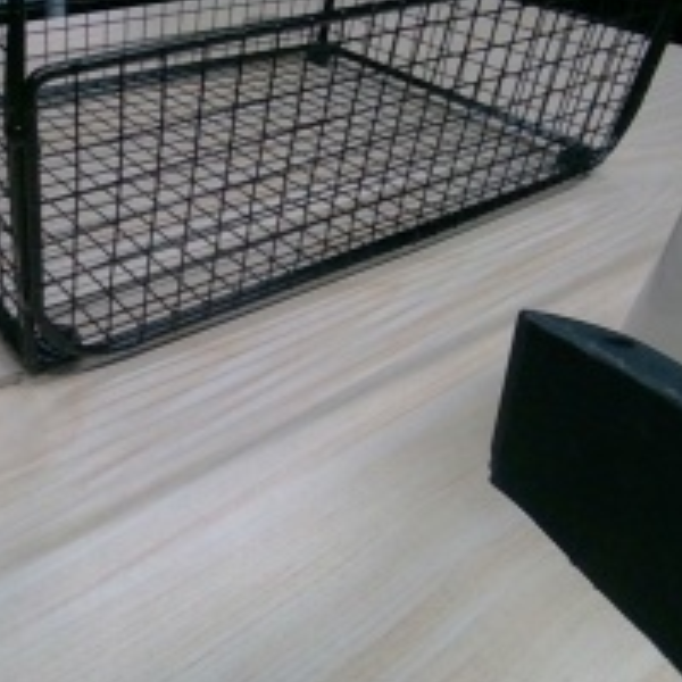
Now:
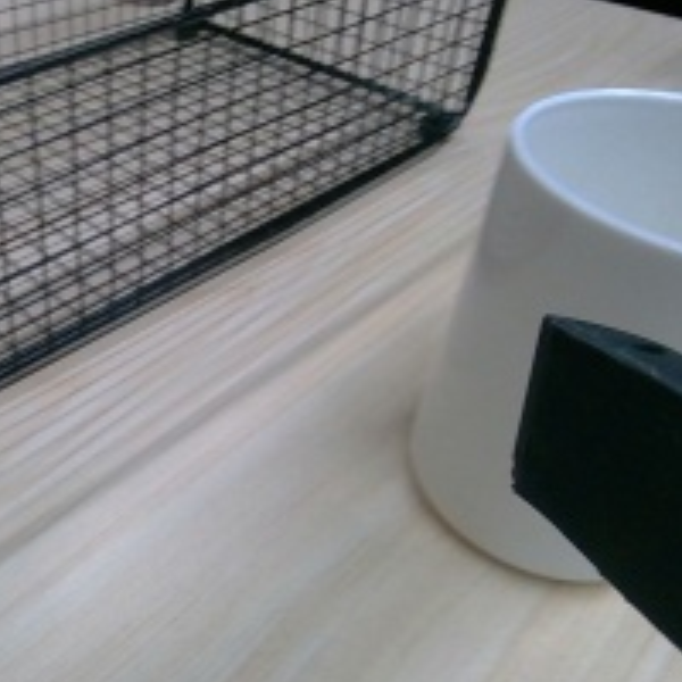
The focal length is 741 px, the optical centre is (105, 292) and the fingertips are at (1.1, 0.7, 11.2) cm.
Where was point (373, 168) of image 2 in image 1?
[514, 191]
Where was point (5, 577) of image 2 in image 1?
[168, 510]
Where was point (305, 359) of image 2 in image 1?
[454, 354]
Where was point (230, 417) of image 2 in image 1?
[383, 397]
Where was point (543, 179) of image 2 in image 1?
out of view
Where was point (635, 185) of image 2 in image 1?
out of view
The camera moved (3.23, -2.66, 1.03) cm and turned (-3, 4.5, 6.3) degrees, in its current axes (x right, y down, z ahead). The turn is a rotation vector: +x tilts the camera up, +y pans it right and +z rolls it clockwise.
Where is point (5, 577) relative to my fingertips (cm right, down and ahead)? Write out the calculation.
Same point in image 1: (168, 510)
Lens distortion: small
With the camera's turn undone = (168, 510) rotated by (3, -4.5, -6.3) degrees = (130, 463)
Parallax in x = 130 - 5 = 125 px
Pixels from centre = 130 - 105 = 25 px
Depth = (focal length × move right - pixels from centre × move ahead) / parallax = (741 × 3.23 - 25 × 1.03) / 125 = (2393.43 - 25.75) / 125 = 2367.68 / 125 = 18.9 cm
Right of the camera = (x - centre x) × depth / focal length = (5 - 105) × 18.9 / 741 = -2.6 cm
Down from the camera = (y - centre y) × depth / focal length = (577 - 292) × 18.9 / 741 = 7.3 cm
From the fingertips = (right, down, depth) - fingertips = (-2.6, 7.3, 18.9) - (1.1, 0.7, 11.2) = (-3.7, 6.6, 7.7) cm
Between the fingers? no
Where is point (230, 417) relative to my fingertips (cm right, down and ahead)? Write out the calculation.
Same point in image 1: (383, 397)
Lens distortion: small
With the camera's turn undone = (383, 397) rotated by (3, -4.5, -6.3) degrees = (325, 329)
Parallax in x = 325 - 230 = 95 px
Pixels from centre = 325 - 105 = 220 px
Depth = (focal length × move right - pixels from centre × move ahead) / parallax = (741 × 3.23 - 220 × 1.03) / 95 = (2393.43 - 226.6) / 95 = 2166.83 / 95 = 22.8 cm
Right of the camera = (x - centre x) × depth / focal length = (230 - 105) × 22.8 / 741 = 3.8 cm
Down from the camera = (y - centre y) × depth / focal length = (417 - 292) × 22.8 / 741 = 3.8 cm
From the fingertips = (right, down, depth) - fingertips = (3.8, 3.8, 22.8) - (1.1, 0.7, 11.2) = (2.7, 3.1, 11.6) cm
Between the fingers? no
